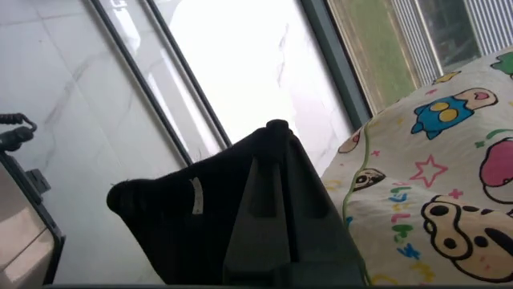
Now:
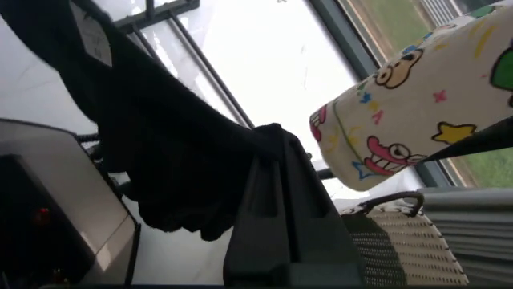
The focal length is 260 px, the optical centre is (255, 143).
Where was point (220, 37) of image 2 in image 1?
[193, 13]
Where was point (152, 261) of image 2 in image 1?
[80, 271]
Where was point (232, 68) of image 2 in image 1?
[202, 52]
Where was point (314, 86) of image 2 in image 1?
[290, 86]
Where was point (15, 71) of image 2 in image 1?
out of view
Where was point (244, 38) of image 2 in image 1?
[221, 19]
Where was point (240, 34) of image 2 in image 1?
[216, 13]
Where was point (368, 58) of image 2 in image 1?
[348, 64]
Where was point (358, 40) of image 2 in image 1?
[341, 44]
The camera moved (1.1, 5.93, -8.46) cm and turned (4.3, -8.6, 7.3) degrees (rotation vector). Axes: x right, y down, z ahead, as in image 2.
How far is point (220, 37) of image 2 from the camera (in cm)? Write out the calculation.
Match in image 1: (193, 13)
Lens distortion: small
Corrected for the turn = (193, 13) rotated by (-4.3, 8.6, -7.3) degrees = (221, 46)
Shift in y = 46 − 37 = 9 px, too small to triangulate
Depth by eye ≈ 89.6 cm
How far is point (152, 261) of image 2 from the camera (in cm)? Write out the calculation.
Match in image 1: (80, 271)
Lens distortion: small
Corrected for the turn = (80, 271) rotated by (-4.3, 8.6, -7.3) degrees = (143, 303)
Shift in y = 303 − 261 = 42 px
Pixels from centre = 303 − 143 = 160 px
Depth = (focal length × move down − pixels from centre × move ahead) / shift = (260 × 5.93 − 160 × (-8.46)) / 42 = (1541.8 − (-1353.6)) / 42 = 2895.4 / 42 = 68.9 cm
